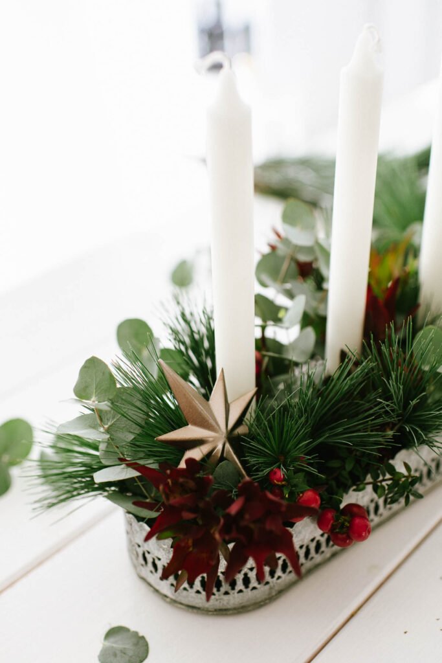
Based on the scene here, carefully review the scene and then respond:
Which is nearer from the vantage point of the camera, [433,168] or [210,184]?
[210,184]

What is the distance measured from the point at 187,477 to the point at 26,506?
196mm

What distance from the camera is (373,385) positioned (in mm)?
367

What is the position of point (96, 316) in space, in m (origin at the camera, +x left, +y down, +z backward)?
(0.13, -0.02, -0.64)

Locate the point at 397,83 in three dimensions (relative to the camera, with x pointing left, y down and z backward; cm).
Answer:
(-76, -107, -256)

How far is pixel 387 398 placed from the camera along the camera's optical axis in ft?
1.18

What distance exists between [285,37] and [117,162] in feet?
3.41

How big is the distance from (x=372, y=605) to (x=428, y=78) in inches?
104

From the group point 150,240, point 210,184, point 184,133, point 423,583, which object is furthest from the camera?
point 184,133

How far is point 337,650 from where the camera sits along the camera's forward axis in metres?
0.32

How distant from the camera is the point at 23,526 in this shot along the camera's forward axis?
1.35 feet

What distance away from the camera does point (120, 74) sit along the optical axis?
5.73 ft

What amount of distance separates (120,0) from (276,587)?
1776 mm

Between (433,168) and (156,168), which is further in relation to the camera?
(156,168)

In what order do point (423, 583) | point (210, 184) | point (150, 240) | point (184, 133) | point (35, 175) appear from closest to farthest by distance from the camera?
point (210, 184)
point (423, 583)
point (150, 240)
point (35, 175)
point (184, 133)

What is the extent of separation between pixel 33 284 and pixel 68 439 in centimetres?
35

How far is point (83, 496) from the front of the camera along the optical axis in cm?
38

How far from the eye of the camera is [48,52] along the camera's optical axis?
4.96ft

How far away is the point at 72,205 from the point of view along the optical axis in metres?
1.54

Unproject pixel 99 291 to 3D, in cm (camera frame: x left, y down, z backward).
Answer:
(14, -5, -68)

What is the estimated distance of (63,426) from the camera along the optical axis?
0.33m

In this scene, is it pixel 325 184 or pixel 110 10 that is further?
pixel 110 10

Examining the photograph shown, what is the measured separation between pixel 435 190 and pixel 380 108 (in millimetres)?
84
